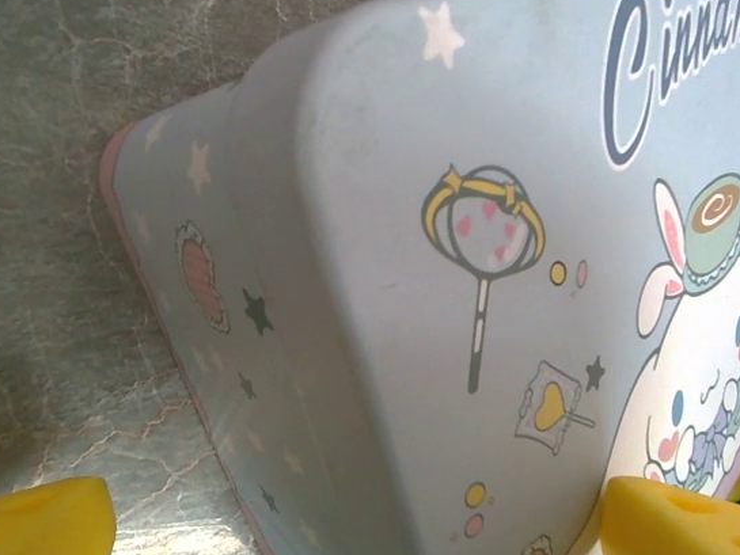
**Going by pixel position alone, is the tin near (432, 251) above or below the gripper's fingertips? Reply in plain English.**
In the image, the tin near (432, 251) is above the gripper's fingertips.

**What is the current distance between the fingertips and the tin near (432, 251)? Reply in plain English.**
Right now, the tin near (432, 251) is 2.2 in from the gripper tips.

